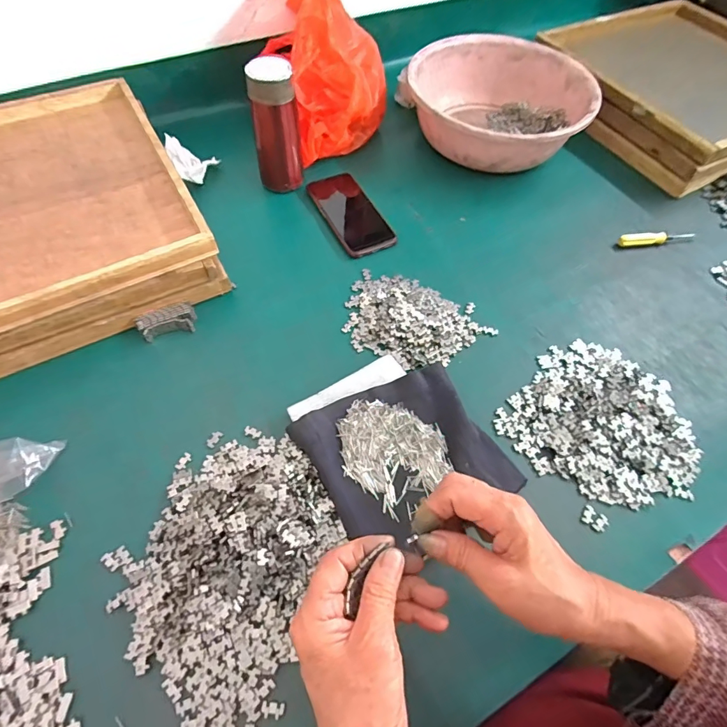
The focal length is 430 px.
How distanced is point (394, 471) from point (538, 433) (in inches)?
6.51

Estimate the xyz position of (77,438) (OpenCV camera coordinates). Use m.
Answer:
(-0.299, 0.078, 0.452)

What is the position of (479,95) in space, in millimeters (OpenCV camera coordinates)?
(213, -491, 793)

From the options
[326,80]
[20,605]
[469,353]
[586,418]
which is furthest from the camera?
[326,80]

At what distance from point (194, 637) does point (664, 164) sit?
86.9cm

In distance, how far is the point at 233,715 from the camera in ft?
1.09

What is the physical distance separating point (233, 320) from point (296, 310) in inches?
3.12

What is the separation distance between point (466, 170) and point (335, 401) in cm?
46.5

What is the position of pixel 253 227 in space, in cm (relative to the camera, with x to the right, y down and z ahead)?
(-15.8, -19.5, 62.2)

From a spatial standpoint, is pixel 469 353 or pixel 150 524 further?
pixel 469 353

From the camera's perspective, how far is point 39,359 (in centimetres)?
48.4

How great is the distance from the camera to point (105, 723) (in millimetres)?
331

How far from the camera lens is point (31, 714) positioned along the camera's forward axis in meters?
0.33

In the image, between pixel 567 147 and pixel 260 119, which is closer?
pixel 260 119

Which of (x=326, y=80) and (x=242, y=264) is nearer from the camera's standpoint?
(x=242, y=264)

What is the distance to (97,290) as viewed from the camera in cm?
46.5

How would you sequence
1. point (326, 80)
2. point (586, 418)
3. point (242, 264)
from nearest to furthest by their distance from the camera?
1. point (586, 418)
2. point (242, 264)
3. point (326, 80)

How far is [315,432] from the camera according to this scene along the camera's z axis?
0.44 meters

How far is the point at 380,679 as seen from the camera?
0.24 m

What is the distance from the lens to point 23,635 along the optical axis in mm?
359

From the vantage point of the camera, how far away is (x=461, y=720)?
35.5cm

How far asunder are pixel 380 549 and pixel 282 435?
194mm

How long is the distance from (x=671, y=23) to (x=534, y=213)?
1.990 feet
